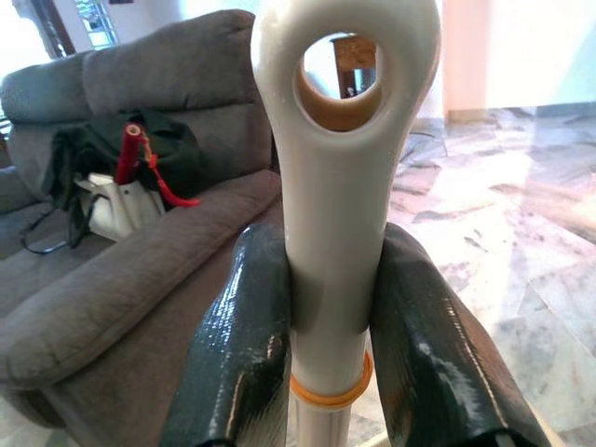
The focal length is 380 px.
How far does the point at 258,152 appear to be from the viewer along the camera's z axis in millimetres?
922

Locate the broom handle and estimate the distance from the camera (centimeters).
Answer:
(339, 168), 6.3 centimeters

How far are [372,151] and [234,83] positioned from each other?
875mm

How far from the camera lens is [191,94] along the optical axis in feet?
2.965

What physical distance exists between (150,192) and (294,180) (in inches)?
35.97

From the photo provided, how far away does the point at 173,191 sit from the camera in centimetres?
86.2

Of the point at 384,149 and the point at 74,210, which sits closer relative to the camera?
the point at 384,149

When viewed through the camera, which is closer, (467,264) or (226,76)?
(226,76)

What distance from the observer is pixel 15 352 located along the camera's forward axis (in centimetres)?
54.3

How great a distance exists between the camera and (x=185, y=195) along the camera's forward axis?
0.875 m

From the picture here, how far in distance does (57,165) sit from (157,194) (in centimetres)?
27.2

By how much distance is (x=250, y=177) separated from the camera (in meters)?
0.909

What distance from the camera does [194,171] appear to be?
863mm

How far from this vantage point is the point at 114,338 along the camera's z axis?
23.94 inches

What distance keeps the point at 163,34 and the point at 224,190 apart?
1.374 feet

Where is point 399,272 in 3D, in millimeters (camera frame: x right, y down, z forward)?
(20, 10, 78)

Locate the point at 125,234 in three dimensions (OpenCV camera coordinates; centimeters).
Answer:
(-42.0, 2.7, 90.6)

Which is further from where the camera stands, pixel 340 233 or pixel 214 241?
pixel 214 241
